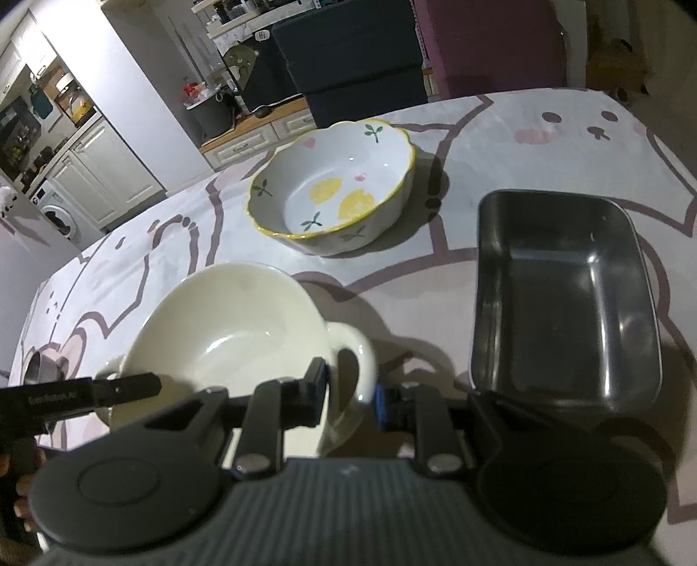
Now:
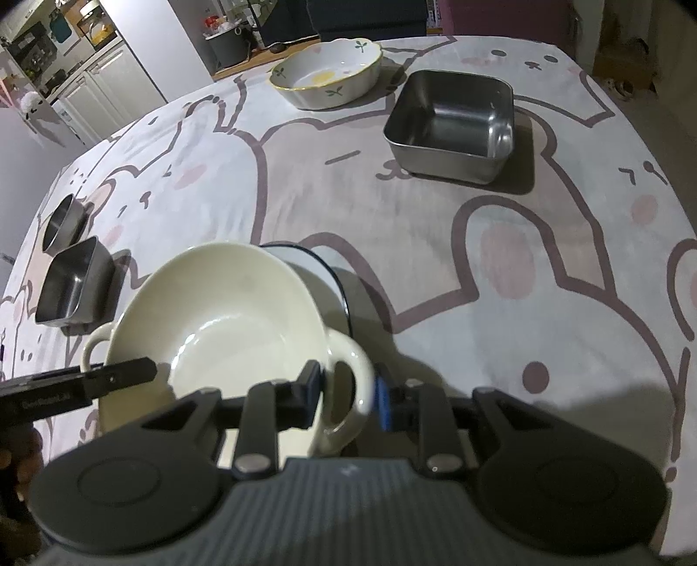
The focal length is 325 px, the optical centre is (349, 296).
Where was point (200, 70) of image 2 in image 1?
[186, 144]
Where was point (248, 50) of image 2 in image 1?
[233, 116]
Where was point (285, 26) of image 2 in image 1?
[269, 86]
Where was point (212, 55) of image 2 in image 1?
[197, 126]
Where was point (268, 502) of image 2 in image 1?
on the gripper
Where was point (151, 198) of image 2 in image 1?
hidden
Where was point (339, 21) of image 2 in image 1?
[328, 80]
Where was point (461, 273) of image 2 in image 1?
hidden
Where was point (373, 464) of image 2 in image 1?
on the gripper
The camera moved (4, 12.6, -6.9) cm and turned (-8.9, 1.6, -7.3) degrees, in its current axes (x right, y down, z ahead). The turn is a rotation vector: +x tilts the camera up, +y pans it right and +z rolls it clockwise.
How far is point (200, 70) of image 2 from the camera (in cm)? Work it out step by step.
In image 1: (186, 144)
Lens distortion: too large to triangulate
Depth by eye: about 158.8 cm
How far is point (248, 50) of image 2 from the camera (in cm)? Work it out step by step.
In image 1: (233, 116)
Lens distortion: too large to triangulate
Depth by eye: about 159.1 cm
